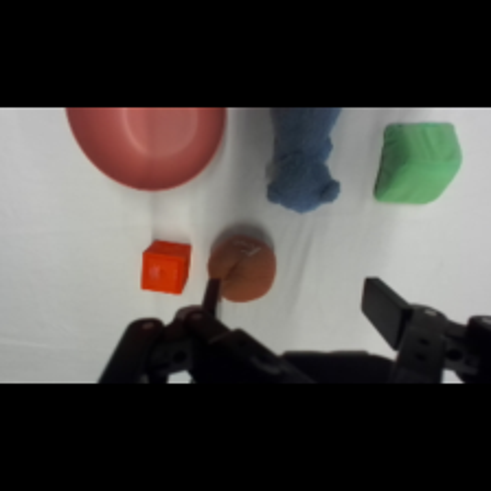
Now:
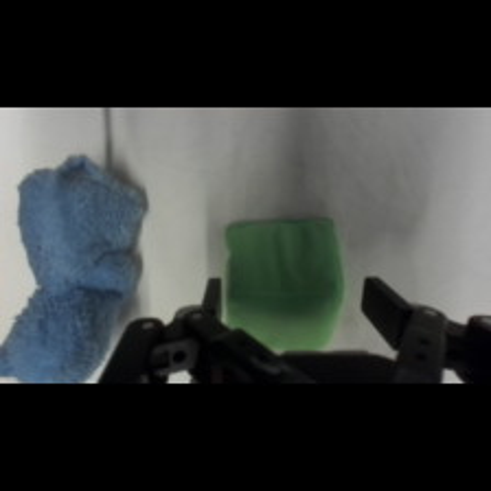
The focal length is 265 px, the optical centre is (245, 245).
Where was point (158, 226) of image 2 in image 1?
[342, 126]
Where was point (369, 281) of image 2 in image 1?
on the gripper
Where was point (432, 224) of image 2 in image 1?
out of view
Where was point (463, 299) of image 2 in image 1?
out of view
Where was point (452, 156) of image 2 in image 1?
out of view
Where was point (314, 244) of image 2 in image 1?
[446, 137]
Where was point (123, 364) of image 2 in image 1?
on the gripper
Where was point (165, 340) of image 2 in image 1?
on the gripper
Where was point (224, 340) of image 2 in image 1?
on the gripper
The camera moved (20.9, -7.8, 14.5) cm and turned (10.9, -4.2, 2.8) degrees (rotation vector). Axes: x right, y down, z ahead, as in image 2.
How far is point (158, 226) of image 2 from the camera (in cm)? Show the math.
In image 1: (342, 126)
Lens distortion: small
With the camera's turn undone = (342, 126) rotated by (-10.9, 4.2, -2.8) degrees = (353, 175)
Disparity in x = 353 - 158 = 195 px
Pixels from centre = 353 - 245 = 108 px
Depth = (focal length * move right - pixels from centre * move ahead) / disparity = (265 * 20.9 - 108 * 14.5) / 195 = (5538.5 - 1566) / 195 = 3972.5 / 195 = 20.4 cm
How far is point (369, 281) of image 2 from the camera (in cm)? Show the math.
In image 1: it moves with the camera, so can't triangulate
Estimated depth ≈ 15.0 cm
